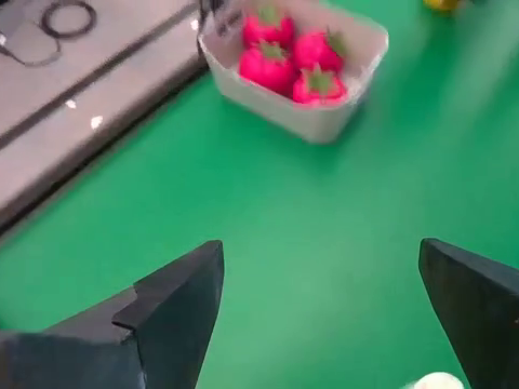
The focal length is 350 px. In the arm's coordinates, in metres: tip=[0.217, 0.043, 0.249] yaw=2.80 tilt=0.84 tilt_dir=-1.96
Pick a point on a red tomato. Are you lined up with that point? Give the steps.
Red tomato: pixel (266, 65)
Where the gripper would land if it went straight down: (286, 344)
Gap right in the image ≈ -0.026 m
Gap up in the image ≈ 0.298 m
Image right, in the arm's axes = (cos(yaw), sin(yaw)) = (cos(2.80), sin(2.80)) = (-0.942, 0.335)
Image up, in the arm's axes = (-sin(yaw), cos(yaw)) = (-0.335, -0.942)
Move = gap right * image right + gap up * image up = -0.026 * (-0.942, 0.335) + 0.298 * (-0.335, -0.942) = (-0.075, -0.289) m
New position = tip + move = (0.217, 0.043) + (-0.075, -0.289) = (0.142, -0.246) m
Length of the move = sqrt((-0.075)^2 + (-0.289)^2) = 0.299 m
Lined up (within 0.02 m)? 0.299 >= 0.02, so no
